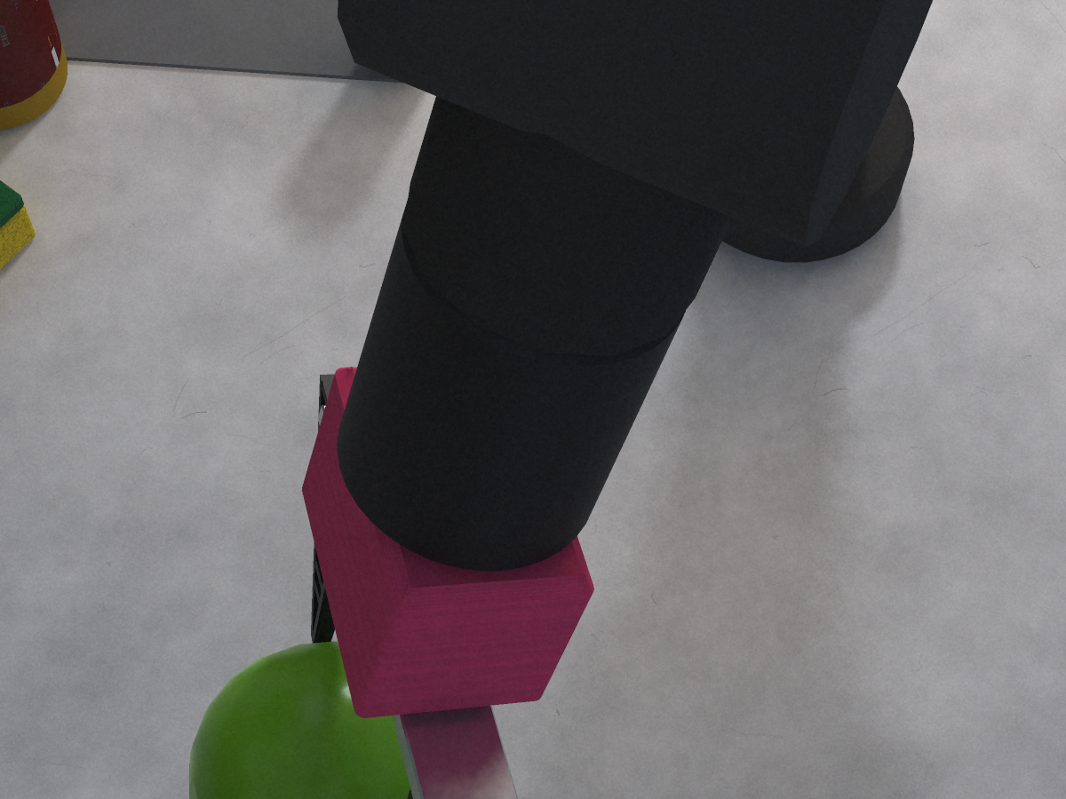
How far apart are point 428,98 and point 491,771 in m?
0.491

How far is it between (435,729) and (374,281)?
16.37 inches

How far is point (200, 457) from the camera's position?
0.801m

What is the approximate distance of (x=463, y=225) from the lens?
13.72 inches

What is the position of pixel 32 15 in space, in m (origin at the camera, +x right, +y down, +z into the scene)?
(-0.204, -0.156, 0.826)

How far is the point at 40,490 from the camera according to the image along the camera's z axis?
79.3cm

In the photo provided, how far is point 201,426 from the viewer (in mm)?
807

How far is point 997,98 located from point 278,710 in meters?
0.513

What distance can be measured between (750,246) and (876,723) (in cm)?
20.5

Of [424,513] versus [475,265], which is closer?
[475,265]

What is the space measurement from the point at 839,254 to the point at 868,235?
15 millimetres

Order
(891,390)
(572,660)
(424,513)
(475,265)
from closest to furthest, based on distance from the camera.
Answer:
1. (475,265)
2. (424,513)
3. (572,660)
4. (891,390)

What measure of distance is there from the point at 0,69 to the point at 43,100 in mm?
35

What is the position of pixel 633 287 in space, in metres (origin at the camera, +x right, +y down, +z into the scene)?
(0.017, -0.019, 0.348)

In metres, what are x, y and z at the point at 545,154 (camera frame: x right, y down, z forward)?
(0.002, -0.039, 0.327)

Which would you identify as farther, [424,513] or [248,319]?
[248,319]

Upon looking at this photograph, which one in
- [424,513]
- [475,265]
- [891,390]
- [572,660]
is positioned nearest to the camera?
[475,265]

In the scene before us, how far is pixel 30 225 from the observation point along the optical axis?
0.836m

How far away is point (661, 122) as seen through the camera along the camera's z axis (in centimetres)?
30.4

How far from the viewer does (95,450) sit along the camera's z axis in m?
0.802

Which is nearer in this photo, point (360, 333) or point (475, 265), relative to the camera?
point (475, 265)

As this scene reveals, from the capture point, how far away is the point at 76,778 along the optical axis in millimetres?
741

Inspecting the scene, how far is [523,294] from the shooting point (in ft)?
1.148
